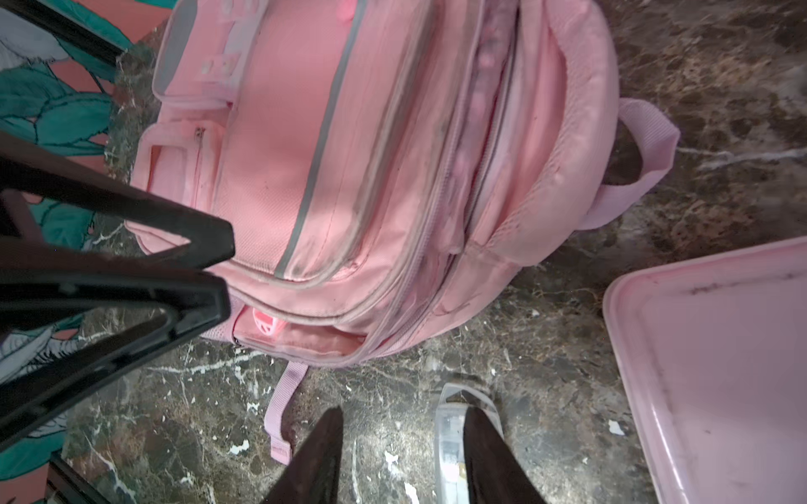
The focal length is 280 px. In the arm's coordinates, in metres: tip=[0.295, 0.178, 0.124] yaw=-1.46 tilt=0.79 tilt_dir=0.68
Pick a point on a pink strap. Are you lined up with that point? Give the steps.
Pink strap: pixel (657, 135)
Spot straight below the gripper: (477, 368)
Gap right in the image: about 0.104 m
Gap up in the image: about 0.118 m
Image right, in the arm's axes = (cos(yaw), sin(yaw)) = (cos(-1.46), sin(-1.46)) = (0.111, -0.994)
Image up, in the arm's axes = (-sin(yaw), cos(yaw)) = (0.994, 0.111)
Move = gap right * image right + gap up * image up = 0.104 * (0.111, -0.994) + 0.118 * (0.994, 0.111) = (0.129, -0.090) m
New position = tip + move = (0.295, 0.178) + (0.129, -0.090) = (0.424, 0.088) m
Distance to move = sqrt(0.129^2 + (-0.090)^2) = 0.157 m
Lined up (within 0.02 m)? 0.157 >= 0.02, so no
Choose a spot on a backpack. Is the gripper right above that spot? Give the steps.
Backpack: pixel (393, 139)
Spot straight below the gripper: (477, 368)
Gap right in the image: about -0.025 m
Gap up in the image: about 0.128 m
Image right, in the arm's axes = (cos(yaw), sin(yaw)) = (cos(-1.46), sin(-1.46)) = (0.111, -0.994)
Image up, in the arm's axes = (-sin(yaw), cos(yaw)) = (0.994, 0.111)
Move = gap right * image right + gap up * image up = -0.025 * (0.111, -0.994) + 0.128 * (0.994, 0.111) = (0.124, 0.039) m
New position = tip + move = (0.295, 0.178) + (0.124, 0.039) = (0.419, 0.217) m
Distance to move = sqrt(0.124^2 + 0.039^2) = 0.130 m
Lined up (within 0.02 m)? 0.130 >= 0.02, so no
